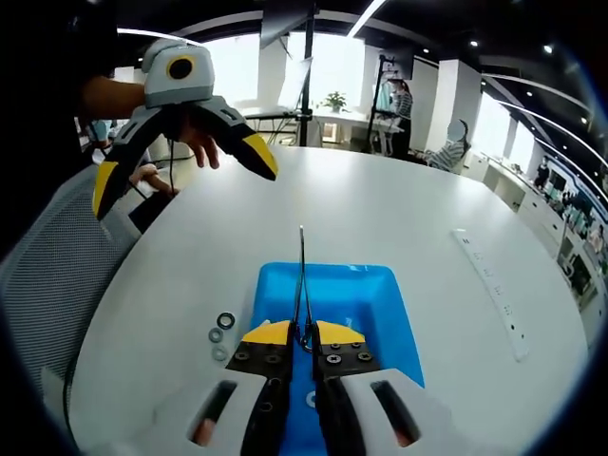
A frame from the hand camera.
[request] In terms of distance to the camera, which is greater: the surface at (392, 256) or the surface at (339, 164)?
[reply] The surface at (339, 164).
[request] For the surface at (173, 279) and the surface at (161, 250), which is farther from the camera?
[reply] The surface at (161, 250).
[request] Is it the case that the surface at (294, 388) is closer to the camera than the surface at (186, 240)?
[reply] Yes.
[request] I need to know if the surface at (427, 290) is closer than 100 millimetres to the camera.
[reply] No.
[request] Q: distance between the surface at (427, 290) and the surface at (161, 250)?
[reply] Approximately 373 millimetres.
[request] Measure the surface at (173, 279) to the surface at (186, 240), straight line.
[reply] Approximately 74 millimetres.
